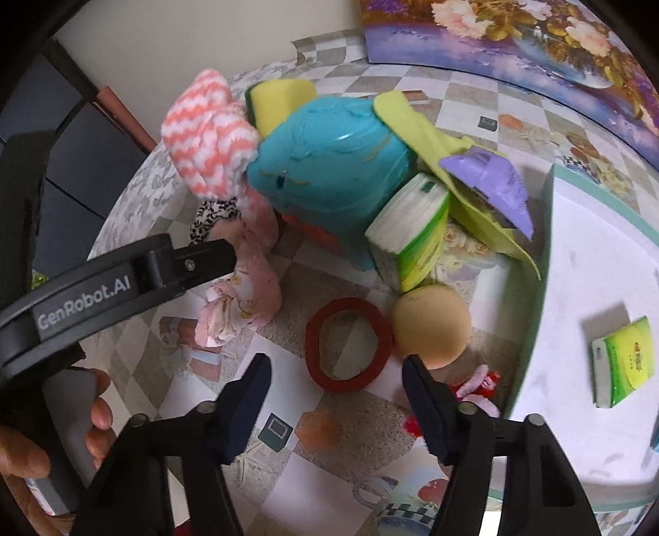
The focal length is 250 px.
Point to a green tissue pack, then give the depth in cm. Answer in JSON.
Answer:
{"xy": [412, 239], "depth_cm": 10.3}

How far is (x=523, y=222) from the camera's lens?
10.0 centimetres

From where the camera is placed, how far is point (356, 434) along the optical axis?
0.452 feet

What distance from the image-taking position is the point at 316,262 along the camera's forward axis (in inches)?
7.34

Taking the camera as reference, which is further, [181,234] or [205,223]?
[181,234]

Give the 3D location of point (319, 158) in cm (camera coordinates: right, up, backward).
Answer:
(-0.6, 5.9, -10.2)

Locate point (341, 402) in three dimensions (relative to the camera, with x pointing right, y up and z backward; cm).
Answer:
(0.5, -7.0, -14.8)

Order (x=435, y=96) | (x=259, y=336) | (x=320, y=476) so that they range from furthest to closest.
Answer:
(x=435, y=96)
(x=259, y=336)
(x=320, y=476)

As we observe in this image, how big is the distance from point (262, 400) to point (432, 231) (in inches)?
4.30

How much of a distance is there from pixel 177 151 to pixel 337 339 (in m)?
0.20

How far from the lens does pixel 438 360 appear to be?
13.0cm

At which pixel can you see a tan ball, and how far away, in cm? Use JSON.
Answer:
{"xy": [433, 326], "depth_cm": 13.4}

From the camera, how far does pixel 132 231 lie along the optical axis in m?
0.31

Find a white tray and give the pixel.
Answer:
(548, 231)

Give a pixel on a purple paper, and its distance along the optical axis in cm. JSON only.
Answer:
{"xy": [490, 182], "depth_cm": 10.1}

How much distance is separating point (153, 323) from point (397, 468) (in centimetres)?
26.3

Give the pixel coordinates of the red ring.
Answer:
[350, 342]

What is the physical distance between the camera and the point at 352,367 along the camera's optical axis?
15.3 centimetres

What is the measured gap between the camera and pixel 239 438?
7.2 centimetres

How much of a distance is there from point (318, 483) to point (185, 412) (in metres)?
0.13

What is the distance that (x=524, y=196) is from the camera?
0.10 meters
